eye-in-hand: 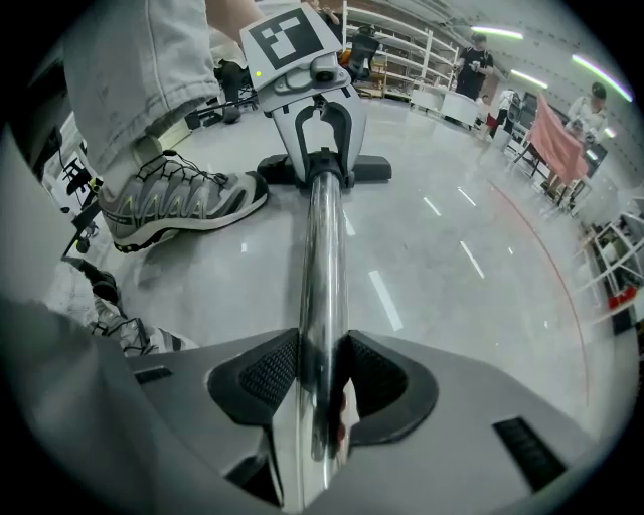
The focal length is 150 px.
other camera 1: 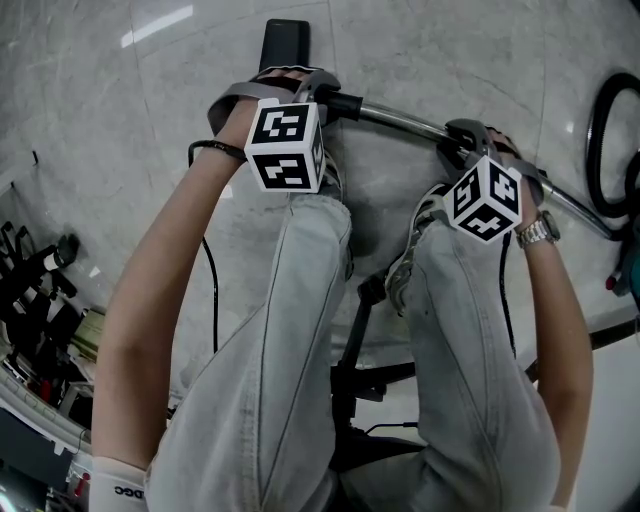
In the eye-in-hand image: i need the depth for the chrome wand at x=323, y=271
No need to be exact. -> The distance from the camera to the chrome wand at x=323, y=271 is 11 cm.
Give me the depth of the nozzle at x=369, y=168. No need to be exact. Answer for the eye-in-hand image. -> Looking through the camera, the nozzle at x=369, y=168 is about 24 cm away.
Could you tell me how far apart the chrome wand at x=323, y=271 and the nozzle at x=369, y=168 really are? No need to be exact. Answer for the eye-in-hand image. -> Measured in 3D, the distance from the chrome wand at x=323, y=271 to the nozzle at x=369, y=168 is 23 cm.
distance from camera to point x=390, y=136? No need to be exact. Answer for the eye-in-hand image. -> The camera is separated from point x=390, y=136 by 45 cm.
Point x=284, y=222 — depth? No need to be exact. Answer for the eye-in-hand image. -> The distance from the camera to point x=284, y=222 is 21 cm.
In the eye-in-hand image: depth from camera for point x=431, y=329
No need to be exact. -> The distance from the camera to point x=431, y=329 is 14 cm.
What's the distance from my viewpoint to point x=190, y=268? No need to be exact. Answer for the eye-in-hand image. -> Looking through the camera, point x=190, y=268 is about 18 cm away.
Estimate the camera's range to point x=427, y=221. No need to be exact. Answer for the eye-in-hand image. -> Point x=427, y=221 is at a depth of 22 cm.
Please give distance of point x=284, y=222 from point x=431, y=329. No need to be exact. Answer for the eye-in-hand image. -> As the crow flies, point x=284, y=222 to point x=431, y=329 is 23 cm.
